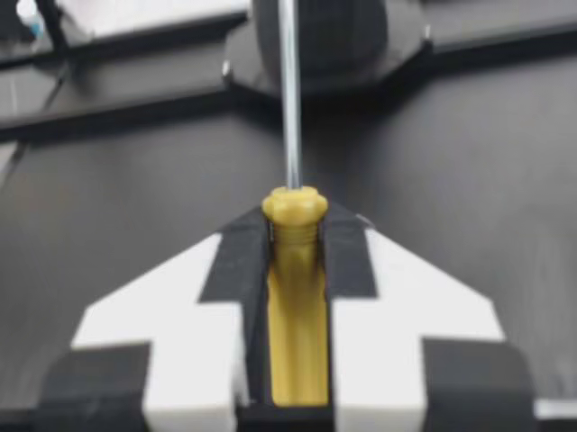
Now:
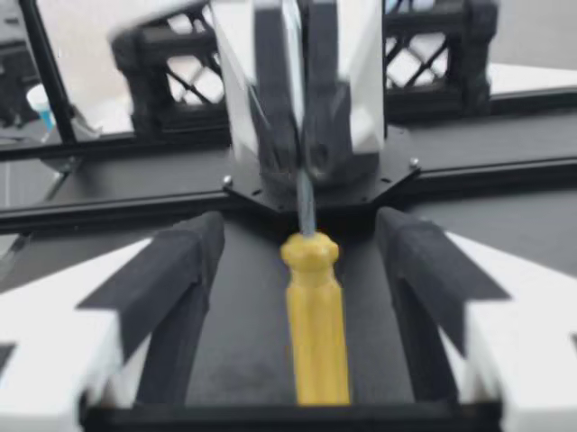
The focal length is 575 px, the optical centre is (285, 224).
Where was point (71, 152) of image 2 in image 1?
[65, 59]
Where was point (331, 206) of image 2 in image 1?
[338, 88]
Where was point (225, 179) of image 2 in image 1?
[225, 68]
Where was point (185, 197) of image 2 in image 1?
[185, 92]
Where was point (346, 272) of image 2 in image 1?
[358, 154]
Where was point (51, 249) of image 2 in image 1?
[52, 156]
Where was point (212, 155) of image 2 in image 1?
[208, 48]
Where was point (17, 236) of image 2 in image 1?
[17, 146]
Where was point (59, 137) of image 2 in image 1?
[50, 43]
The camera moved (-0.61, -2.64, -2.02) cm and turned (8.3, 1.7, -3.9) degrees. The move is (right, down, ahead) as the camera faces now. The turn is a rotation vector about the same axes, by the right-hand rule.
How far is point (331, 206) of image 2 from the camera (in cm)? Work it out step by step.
Same point in image 1: (338, 88)
Lens distortion: small
Corrected for the turn = (338, 88) rotated by (-8.3, -1.7, 3.9) degrees = (326, 177)
Shift in y = 177 - 206 = -29 px
Pixels from centre = 177 - 224 = -47 px
Depth = (focal length * move down - pixels from centre * move ahead) / shift = (575 * (-2.64) - (-47) * (-2.02)) / (-29) = (-1518 - 94.94) / (-29) = -1612.94 / (-29) = 55.6 cm
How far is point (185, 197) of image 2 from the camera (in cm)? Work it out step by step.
Same point in image 1: (185, 92)
Lens distortion: small
Corrected for the turn = (185, 92) rotated by (-8.3, -1.7, 3.9) degrees = (176, 170)
Shift in y = 170 - 197 = -27 px
Pixels from centre = 170 - 224 = -54 px
Depth = (focal length * move down - pixels from centre * move ahead) / shift = (575 * (-2.64) - (-54) * (-2.02)) / (-27) = (-1518 - 109.08) / (-27) = -1627.08 / (-27) = 60.3 cm
